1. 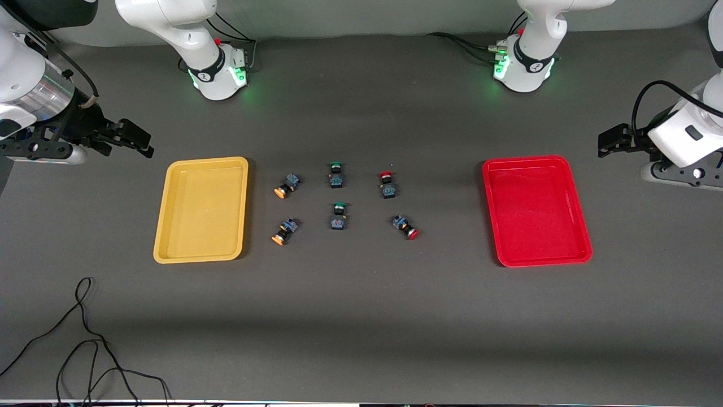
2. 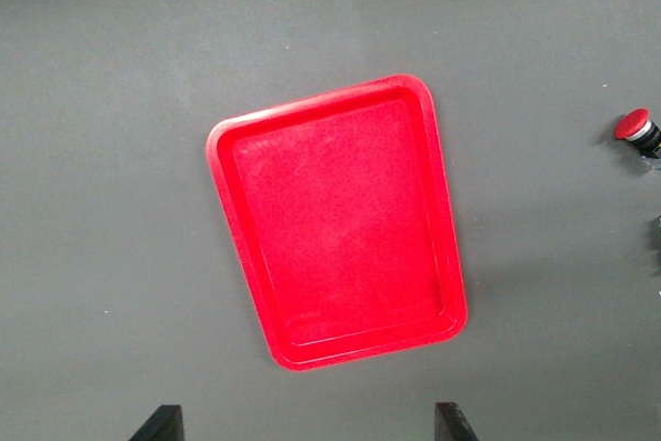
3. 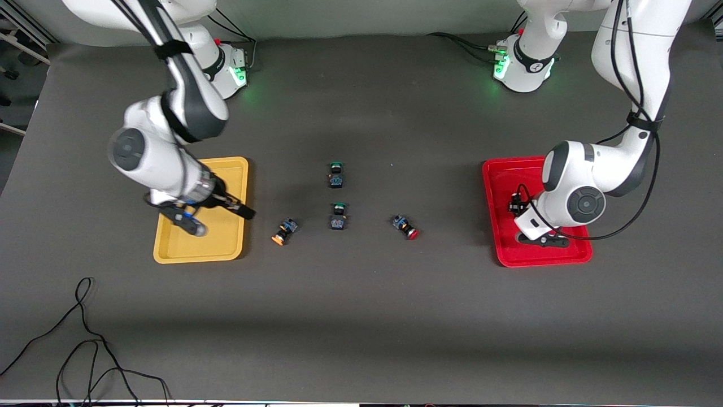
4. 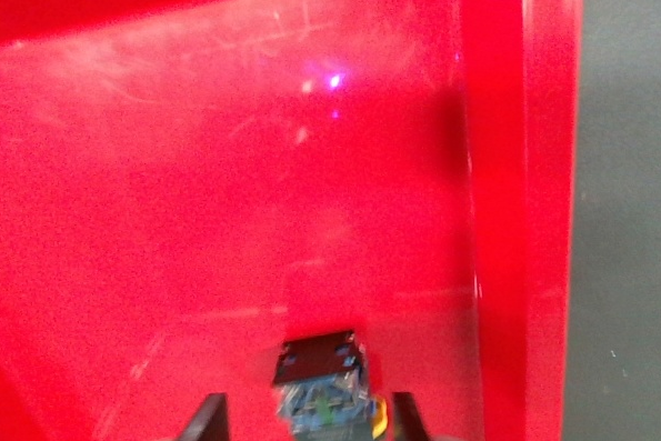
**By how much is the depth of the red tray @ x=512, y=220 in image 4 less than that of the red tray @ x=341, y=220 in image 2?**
40.8 centimeters

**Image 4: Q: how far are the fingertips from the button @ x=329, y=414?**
1.0 centimeters

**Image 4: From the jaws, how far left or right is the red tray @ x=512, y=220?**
6.7 centimeters to the right

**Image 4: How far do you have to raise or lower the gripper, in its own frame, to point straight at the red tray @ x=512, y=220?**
8.0 centimeters up

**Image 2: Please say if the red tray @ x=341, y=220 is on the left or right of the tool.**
right

